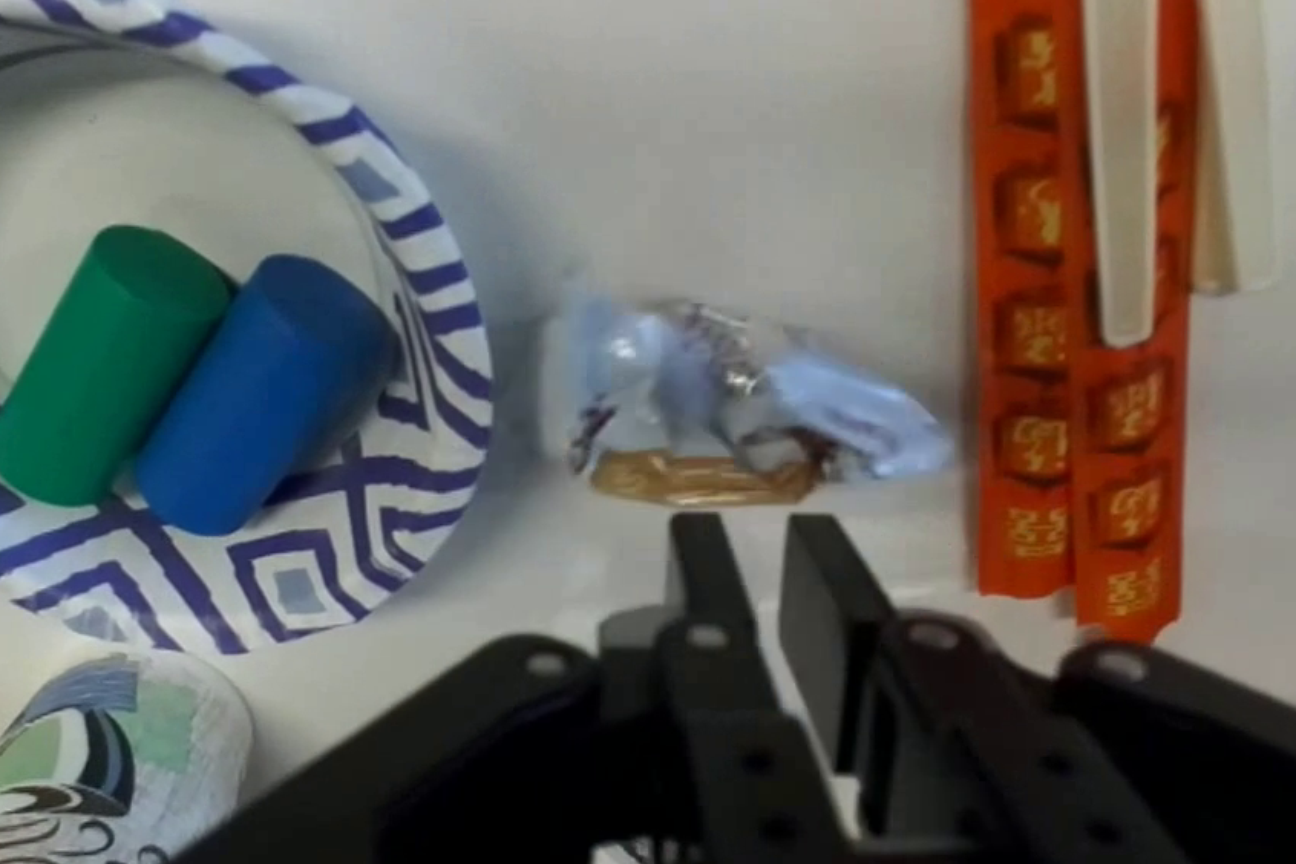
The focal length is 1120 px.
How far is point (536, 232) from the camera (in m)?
0.233
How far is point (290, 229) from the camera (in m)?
0.236
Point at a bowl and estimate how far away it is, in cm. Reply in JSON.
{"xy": [3, 101], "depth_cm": 22.3}
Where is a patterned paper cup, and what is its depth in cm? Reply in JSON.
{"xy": [98, 791], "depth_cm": 27.0}
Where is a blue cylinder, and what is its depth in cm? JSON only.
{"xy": [296, 362], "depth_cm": 22.3}
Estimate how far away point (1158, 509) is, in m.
0.252
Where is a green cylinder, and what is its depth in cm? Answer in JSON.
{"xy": [146, 296], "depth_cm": 22.0}
